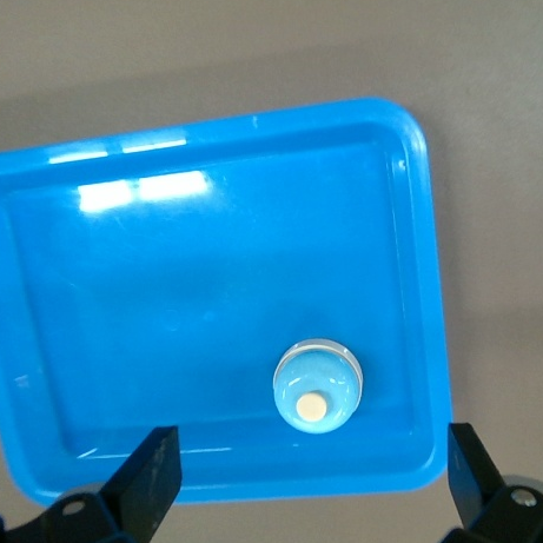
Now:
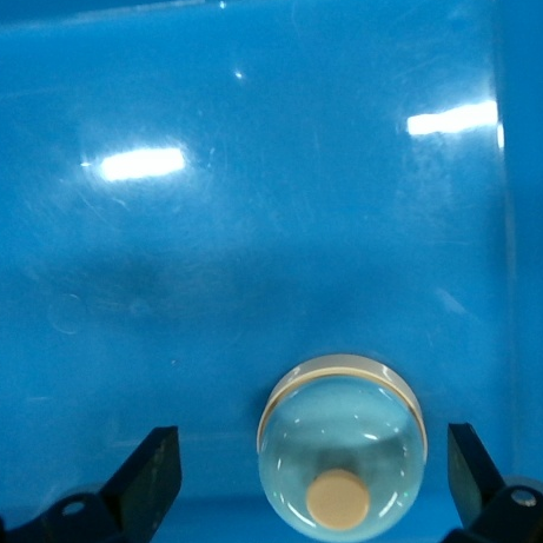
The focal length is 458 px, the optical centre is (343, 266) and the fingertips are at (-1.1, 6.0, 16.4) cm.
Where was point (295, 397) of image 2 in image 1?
[293, 360]
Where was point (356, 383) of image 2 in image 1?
[323, 353]
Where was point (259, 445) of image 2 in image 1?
[275, 387]
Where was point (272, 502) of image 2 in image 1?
[281, 413]
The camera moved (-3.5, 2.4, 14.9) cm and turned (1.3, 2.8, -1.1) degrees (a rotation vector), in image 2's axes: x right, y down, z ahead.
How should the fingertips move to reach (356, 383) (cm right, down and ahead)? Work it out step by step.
In image 1: (323, 353)
Lens distortion: small
Corrected for the turn = (323, 353) rotated by (-1.3, -2.8, 1.1) degrees = (299, 364)
Disparity in x = 299 − 356 = -57 px
Pixels from centre = 299 − 343 = -44 px
Depth = (focal length × move right − pixels from centre × move ahead) / disparity = (458 × (-3.5) − (-44) × 14.9) / (-57) = (-1603 − (-655.6)) / (-57) = -947.4 / (-57) = 16.6 cm
Right of the camera = (x − centre x) × depth / focal length = (356 − 343) × 16.6 / 458 = 0.5 cm
Down from the camera = (y − centre y) × depth / focal length = (383 − 266) × 16.6 / 458 = 4.2 cm
Offset = (right, down, depth) − fingertips = (0.5, 4.2, 16.6) − (-1.1, 6.0, 16.4) = (1.6, -1.8, 0.2) cm
Between the fingers? maybe
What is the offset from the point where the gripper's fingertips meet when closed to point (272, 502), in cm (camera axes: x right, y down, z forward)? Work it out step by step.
In image 1: (281, 413)
Lens distortion: small
Corrected for the turn = (281, 413) rotated by (-1.3, -2.8, 1.1) degrees = (255, 424)
Disparity in y = 424 − 502 = -78 px
Pixels from centre = 424 − 266 = 158 px
Depth = (focal length × move down − pixels from centre × move ahead) / disparity = (458 × 2.4 − 158 × 14.9) / (-78) = (1099.2 − 2354.2) / (-78) = -1255 / (-78) = 16.1 cm
Right of the camera = (x − centre x) × depth / focal length = (272 − 343) × 16.1 / 458 = -2.5 cm
Down from the camera = (y − centre y) × depth / focal length = (502 − 266) × 16.1 / 458 = 8.3 cm
Offset = (right, down, depth) − fingertips = (-2.5, 8.3, 16.1) − (-1.1, 6.0, 16.4) = (-1.4, 2.3, -0.3) cm
Between the fingers? no
